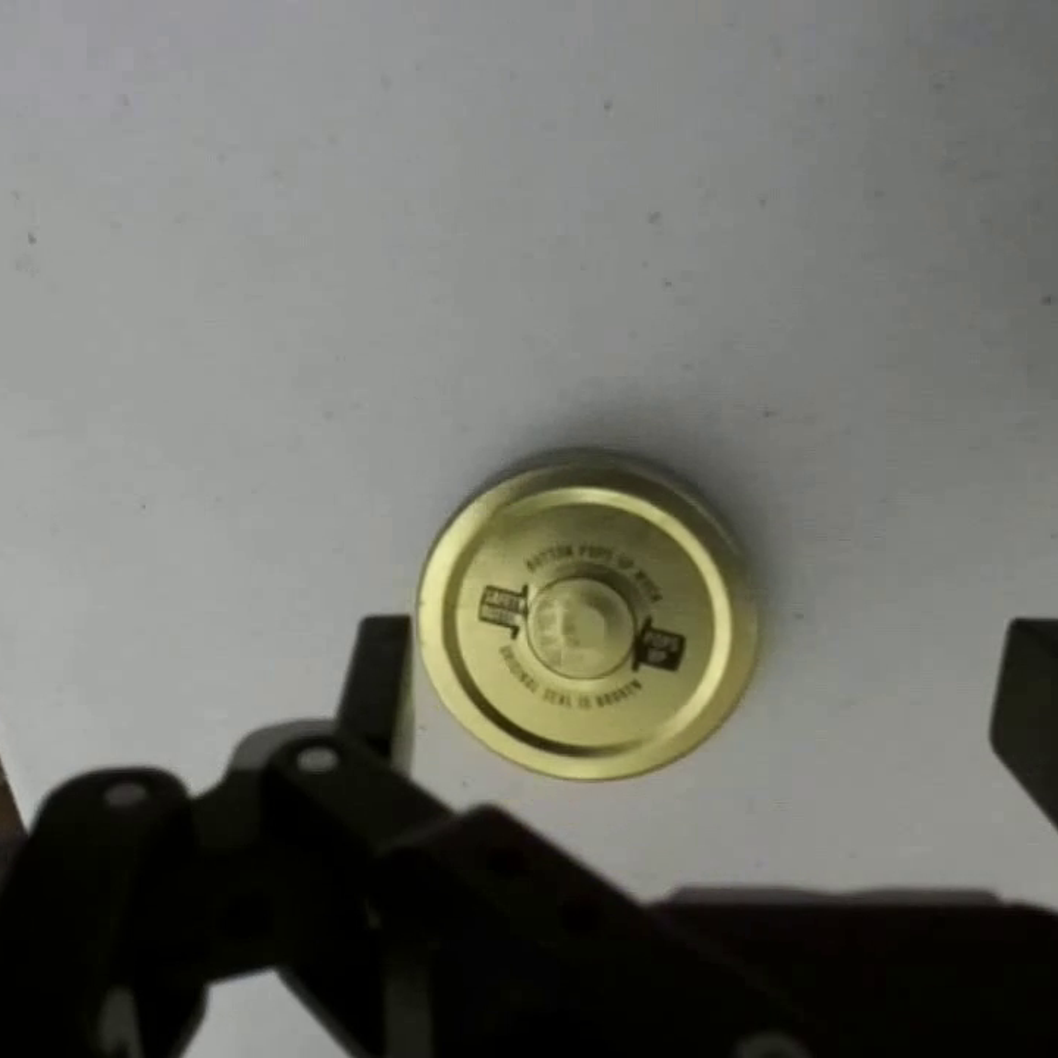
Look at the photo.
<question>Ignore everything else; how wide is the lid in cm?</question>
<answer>I'd estimate 6.4 centimetres.</answer>
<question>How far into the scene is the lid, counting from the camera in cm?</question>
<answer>Around 20.8 centimetres.</answer>
